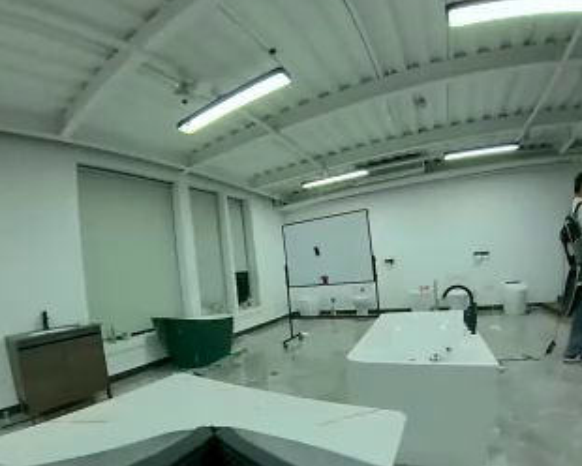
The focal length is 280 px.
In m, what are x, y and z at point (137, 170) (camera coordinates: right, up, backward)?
(-1.962, 0.905, -3.414)

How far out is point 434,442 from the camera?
1188 mm

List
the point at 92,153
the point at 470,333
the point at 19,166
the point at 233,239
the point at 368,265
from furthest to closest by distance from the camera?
1. the point at 233,239
2. the point at 368,265
3. the point at 92,153
4. the point at 19,166
5. the point at 470,333

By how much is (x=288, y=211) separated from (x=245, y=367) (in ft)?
10.757

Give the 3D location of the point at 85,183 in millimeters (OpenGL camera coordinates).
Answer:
(-2345, 690, -2799)

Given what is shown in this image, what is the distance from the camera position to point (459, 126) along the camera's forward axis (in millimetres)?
3992

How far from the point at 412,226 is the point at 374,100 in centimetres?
262.8

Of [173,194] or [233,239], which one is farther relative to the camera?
[233,239]

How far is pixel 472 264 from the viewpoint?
14.938ft

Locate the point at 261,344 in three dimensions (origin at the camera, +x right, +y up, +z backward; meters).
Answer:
(-0.391, -1.643, -3.965)

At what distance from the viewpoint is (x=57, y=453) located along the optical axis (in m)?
0.311

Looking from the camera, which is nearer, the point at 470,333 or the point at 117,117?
the point at 470,333

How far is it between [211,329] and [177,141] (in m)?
2.519

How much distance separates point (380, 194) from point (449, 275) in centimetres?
182.7

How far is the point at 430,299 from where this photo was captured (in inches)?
186.31

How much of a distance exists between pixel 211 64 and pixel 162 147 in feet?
5.486

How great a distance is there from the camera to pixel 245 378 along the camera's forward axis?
105.09 inches

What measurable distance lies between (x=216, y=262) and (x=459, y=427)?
4.099m

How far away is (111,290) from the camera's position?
2825mm

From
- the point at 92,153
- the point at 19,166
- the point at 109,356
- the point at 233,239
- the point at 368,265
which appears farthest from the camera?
the point at 233,239

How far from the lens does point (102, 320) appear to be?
261.8 cm

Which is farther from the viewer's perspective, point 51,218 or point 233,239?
point 233,239

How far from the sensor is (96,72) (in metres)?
1.974
